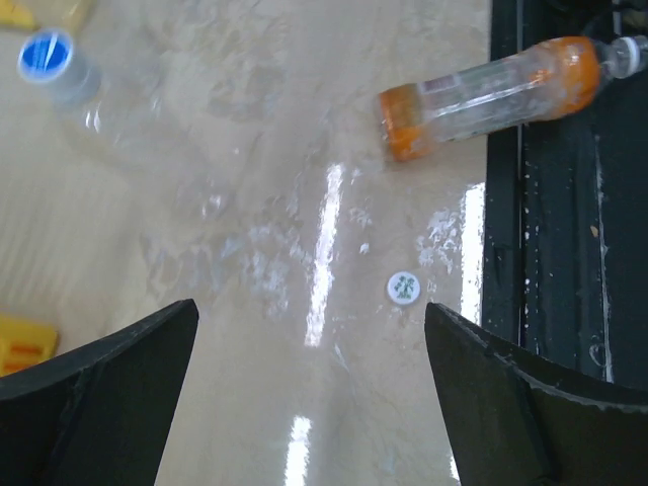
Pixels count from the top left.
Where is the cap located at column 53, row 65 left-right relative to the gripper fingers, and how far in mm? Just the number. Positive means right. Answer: -137
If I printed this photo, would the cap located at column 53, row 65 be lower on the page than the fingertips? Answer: no
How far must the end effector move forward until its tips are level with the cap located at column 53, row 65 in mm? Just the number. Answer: 128
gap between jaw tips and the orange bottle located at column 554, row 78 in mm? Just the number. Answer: 288
